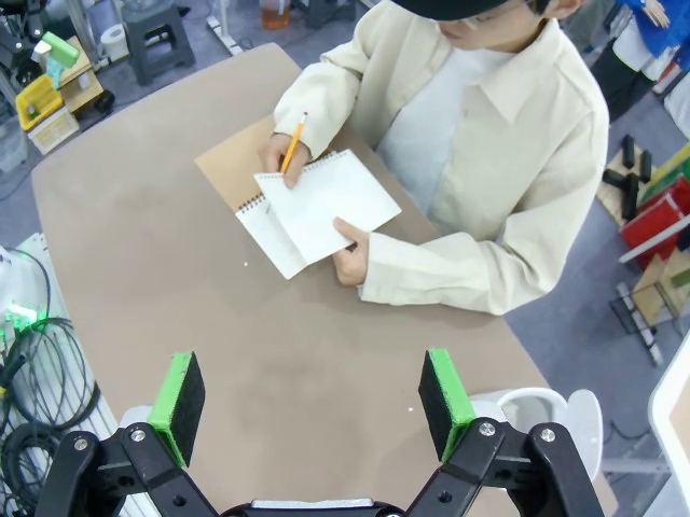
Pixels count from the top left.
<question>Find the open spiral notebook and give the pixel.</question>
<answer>(268, 232)</answer>
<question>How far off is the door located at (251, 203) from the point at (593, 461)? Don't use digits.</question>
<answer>not in the image</answer>
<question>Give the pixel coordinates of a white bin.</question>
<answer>(539, 410)</answer>
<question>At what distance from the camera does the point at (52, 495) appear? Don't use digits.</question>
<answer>six centimetres</answer>
